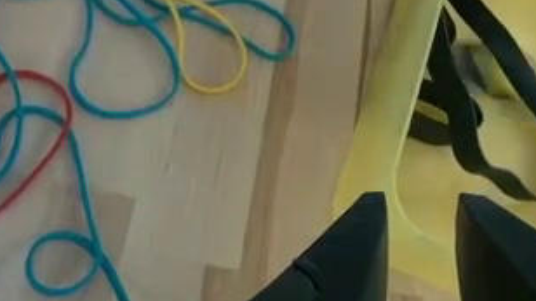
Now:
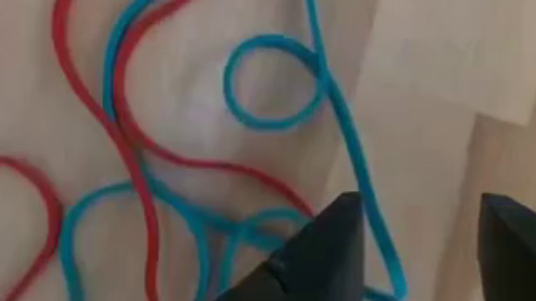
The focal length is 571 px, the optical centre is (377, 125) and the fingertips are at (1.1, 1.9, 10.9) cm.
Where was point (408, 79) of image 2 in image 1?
[157, 249]
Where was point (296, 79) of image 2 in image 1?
[78, 258]
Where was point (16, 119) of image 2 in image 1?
out of view
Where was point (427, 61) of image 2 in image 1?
[169, 236]
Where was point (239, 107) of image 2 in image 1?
[37, 281]
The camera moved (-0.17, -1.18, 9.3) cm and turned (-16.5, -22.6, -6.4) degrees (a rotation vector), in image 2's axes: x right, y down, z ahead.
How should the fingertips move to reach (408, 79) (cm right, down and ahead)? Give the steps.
Match in image 1: (157, 249)
Lens distortion: small, but the parallax is too slight for a reliable depth
Depth by eye ≈ 13.7 cm
Right of the camera = (x - centre x) × depth / focal length = (408 - 377) × 13.7 / 571 = 0.7 cm
Down from the camera = (y - centre y) × depth / focal length = (79 - 125) × 13.7 / 571 = -1.1 cm
From the fingertips = (right, down, depth) - fingertips = (0.7, -1.1, 13.7) - (1.1, 1.9, 10.9) = (-0.4, -3.0, 2.8) cm
Would closing now pinch that exact spot? no
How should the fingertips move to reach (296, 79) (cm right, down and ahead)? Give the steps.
Match in image 1: (78, 258)
Lens distortion: small, but the parallax is too slight for a reliable depth
Depth by eye ≈ 13.3 cm
Right of the camera = (x - centre x) × depth / focal length = (296 - 377) × 13.3 / 571 = -1.9 cm
Down from the camera = (y - centre y) × depth / focal length = (79 - 125) × 13.3 / 571 = -1.1 cm
From the fingertips = (right, down, depth) - fingertips = (-1.9, -1.1, 13.3) - (1.1, 1.9, 10.9) = (-3.0, -3.0, 2.4) cm
Would closing now pinch that exact spot? no
